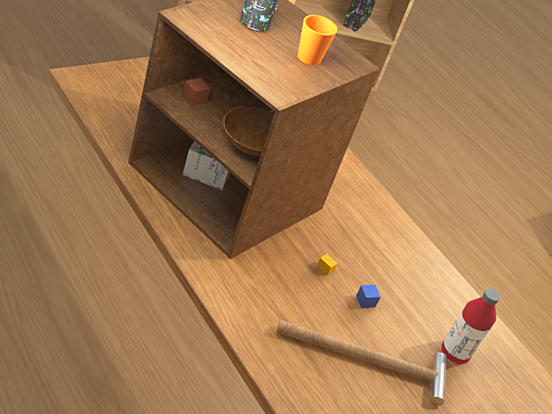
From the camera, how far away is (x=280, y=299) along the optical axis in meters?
1.76

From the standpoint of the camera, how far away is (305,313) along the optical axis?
175.0 centimetres

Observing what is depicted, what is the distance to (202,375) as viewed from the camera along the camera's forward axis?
2533 mm

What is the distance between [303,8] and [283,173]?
211.9 centimetres

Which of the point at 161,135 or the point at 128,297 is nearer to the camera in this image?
the point at 161,135

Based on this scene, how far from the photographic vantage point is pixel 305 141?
5.595 ft

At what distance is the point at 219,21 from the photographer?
5.625 ft

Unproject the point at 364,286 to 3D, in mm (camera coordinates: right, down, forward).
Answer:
(179, 162, 1800)

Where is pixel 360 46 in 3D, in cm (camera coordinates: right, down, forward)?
(37.3, -71.3, 393.5)

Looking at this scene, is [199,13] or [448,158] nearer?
[199,13]

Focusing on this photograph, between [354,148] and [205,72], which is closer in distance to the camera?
[205,72]

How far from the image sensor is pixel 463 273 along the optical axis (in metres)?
3.15

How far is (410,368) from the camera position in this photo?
1686 mm

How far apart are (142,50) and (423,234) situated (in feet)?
6.42

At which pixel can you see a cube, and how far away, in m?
(196, 91), 1.789 m

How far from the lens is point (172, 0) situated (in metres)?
3.96

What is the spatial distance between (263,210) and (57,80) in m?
0.65

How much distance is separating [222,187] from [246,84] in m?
0.39
